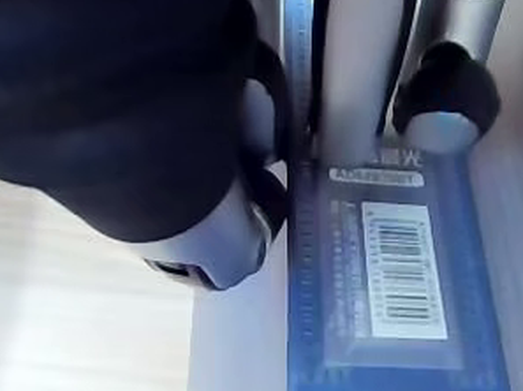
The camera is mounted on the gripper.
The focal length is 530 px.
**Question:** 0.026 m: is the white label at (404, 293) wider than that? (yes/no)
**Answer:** no

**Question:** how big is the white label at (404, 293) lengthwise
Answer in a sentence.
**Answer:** Physically, the white label at (404, 293) is about 0.029 m in length.

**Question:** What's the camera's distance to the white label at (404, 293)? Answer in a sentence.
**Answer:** Measured from the camera, the white label at (404, 293) is 0.111 m away.

